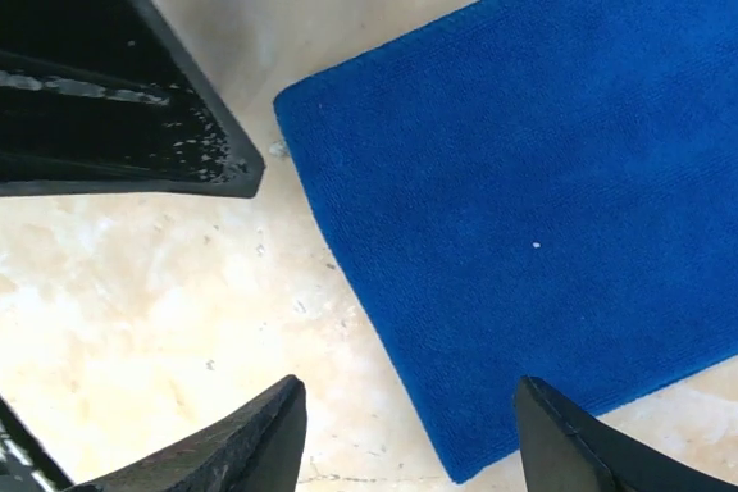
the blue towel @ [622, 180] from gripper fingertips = 10.6 centimeters.
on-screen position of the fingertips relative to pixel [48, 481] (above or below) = Above.
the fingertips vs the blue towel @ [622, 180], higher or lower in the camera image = Lower.
